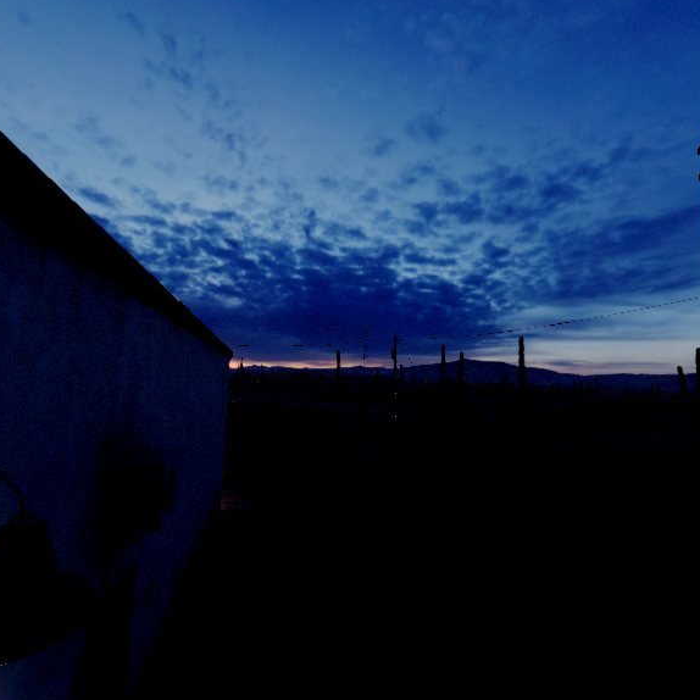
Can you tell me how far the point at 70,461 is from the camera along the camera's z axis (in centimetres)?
246

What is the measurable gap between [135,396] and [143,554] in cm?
188

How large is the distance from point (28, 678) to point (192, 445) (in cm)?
475

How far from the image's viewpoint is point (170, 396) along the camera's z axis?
4.99 meters

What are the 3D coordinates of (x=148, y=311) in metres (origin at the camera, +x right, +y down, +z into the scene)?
(-2.20, -0.40, 3.88)

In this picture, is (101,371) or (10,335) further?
(101,371)

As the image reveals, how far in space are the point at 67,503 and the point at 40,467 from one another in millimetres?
477

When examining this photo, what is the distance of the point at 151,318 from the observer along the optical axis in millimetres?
4016

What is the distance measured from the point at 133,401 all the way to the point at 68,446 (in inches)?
47.8

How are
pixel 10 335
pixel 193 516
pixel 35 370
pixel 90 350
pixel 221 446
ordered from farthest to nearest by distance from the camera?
pixel 221 446
pixel 193 516
pixel 90 350
pixel 35 370
pixel 10 335

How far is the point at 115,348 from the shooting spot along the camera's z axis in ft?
10.1

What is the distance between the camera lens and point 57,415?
2272 mm

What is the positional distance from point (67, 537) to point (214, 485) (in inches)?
328

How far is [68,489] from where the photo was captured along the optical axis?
8.08 feet

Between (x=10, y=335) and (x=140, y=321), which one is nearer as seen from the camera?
(x=10, y=335)

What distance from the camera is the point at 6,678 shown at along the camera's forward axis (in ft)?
6.35

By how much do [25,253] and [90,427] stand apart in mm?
1383

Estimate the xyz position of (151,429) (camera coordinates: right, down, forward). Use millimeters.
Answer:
(-2355, 892, 4248)

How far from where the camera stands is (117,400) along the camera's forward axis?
321 centimetres

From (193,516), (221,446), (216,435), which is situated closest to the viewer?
(193,516)

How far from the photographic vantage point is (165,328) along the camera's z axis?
4.56 meters

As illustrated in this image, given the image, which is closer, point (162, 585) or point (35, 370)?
point (35, 370)

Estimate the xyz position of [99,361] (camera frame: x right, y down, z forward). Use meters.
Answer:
(-1.96, 0.09, 2.80)
